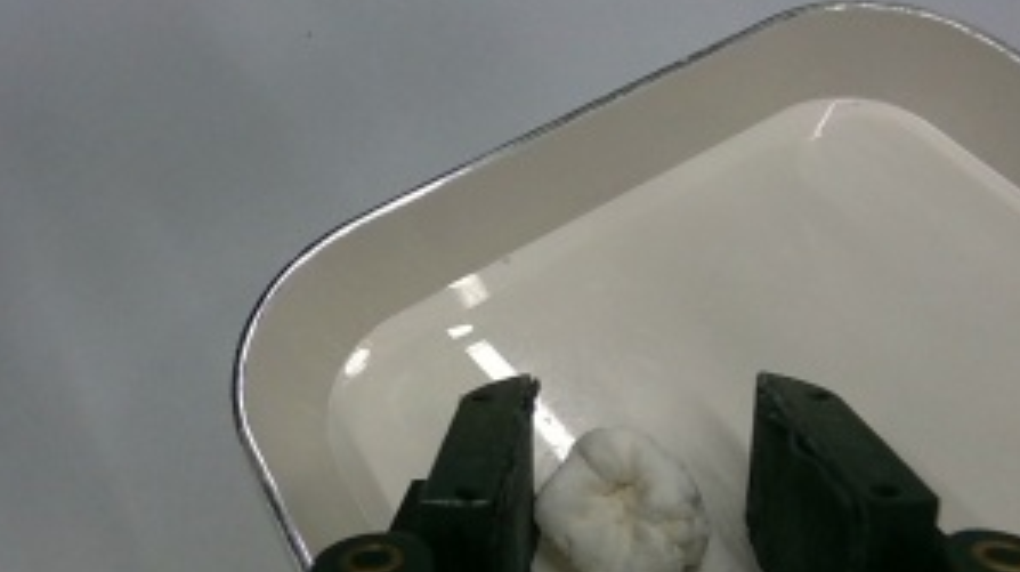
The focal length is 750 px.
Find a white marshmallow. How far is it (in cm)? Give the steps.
Pixel: (621, 501)
Edges: (573, 561), (679, 463)
Apparent size = √((679 - 573)² + (561 - 463)²) = 144 px
Actual size ≈ 1.9 cm
Depth = focal length · actual size / apparent size = 750 · 1.9 / 144 = 9.9 cm
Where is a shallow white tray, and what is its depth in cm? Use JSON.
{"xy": [850, 210], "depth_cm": 14.2}
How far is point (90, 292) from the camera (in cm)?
14.2
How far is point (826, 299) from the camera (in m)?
0.132
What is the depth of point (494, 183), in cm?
13.1
